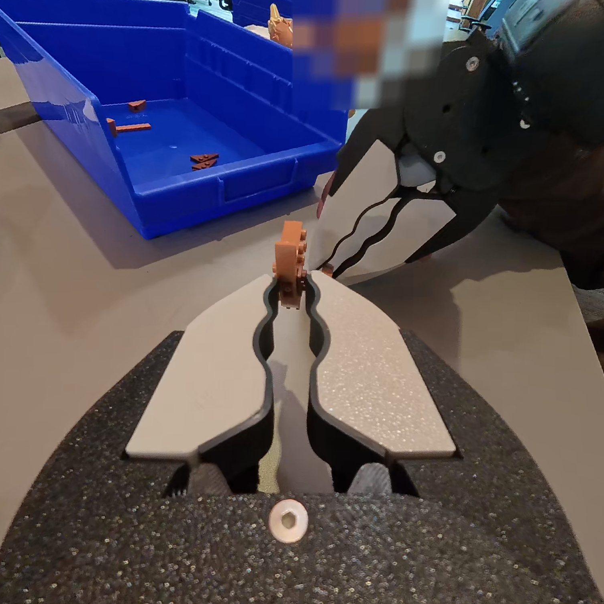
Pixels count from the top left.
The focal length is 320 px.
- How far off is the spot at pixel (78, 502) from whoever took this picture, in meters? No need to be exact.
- The spot at pixel (78, 502) sits about 0.05 meters away.
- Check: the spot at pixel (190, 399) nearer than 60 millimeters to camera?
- No
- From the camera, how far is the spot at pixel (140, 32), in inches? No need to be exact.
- About 15 inches from the camera.
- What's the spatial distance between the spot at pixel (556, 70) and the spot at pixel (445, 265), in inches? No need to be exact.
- Estimated: 8 inches.
